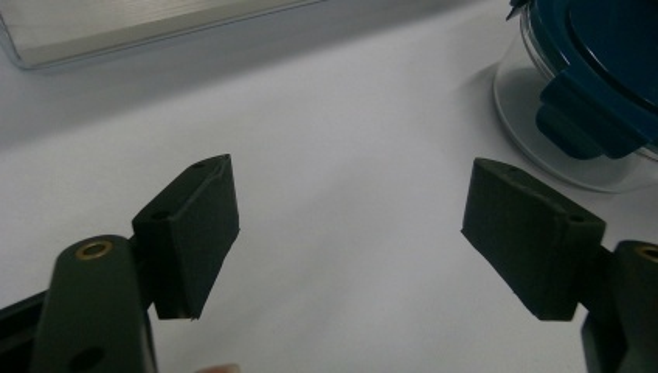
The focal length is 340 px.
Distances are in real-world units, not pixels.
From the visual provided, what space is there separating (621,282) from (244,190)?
5.87 inches

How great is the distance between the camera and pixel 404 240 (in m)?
0.180

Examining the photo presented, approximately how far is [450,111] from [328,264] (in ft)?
0.476

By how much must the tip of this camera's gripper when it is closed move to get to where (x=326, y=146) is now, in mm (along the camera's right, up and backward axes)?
(-6, 19, -91)

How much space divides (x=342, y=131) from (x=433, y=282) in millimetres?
100

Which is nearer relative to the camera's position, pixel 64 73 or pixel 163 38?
pixel 64 73

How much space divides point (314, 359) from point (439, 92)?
0.195 m

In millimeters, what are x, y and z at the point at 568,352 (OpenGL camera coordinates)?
(121, -84, -169)

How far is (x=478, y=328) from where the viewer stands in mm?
166

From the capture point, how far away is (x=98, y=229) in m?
0.150

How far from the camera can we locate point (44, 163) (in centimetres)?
15.8

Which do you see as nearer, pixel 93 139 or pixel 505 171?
pixel 505 171

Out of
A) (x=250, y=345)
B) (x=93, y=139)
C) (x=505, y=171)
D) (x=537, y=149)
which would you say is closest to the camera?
(x=505, y=171)

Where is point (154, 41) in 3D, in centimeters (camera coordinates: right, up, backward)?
(-10.8, 9.0, -20.7)

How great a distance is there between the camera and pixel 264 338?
143mm

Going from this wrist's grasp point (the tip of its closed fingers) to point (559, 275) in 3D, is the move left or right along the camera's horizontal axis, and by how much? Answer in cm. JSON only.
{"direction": "right", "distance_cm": 4.9}

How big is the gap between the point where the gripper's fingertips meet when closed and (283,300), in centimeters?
7.6

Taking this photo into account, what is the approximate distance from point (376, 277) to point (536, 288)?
91 millimetres

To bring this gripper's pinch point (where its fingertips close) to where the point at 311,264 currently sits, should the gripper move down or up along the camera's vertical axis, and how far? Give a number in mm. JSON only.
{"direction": "down", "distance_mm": 42}

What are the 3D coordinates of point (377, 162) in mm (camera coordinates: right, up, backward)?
(29, 15, -202)

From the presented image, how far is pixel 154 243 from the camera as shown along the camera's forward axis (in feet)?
0.232

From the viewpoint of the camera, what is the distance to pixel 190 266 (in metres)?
0.075

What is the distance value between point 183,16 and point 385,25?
14.9 cm

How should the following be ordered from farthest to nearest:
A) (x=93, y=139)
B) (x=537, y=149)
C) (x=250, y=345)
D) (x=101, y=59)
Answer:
1. (x=537, y=149)
2. (x=101, y=59)
3. (x=93, y=139)
4. (x=250, y=345)

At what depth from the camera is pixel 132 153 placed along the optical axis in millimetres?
170

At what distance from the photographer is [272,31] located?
0.236 m

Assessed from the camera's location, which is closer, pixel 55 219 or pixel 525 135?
pixel 55 219
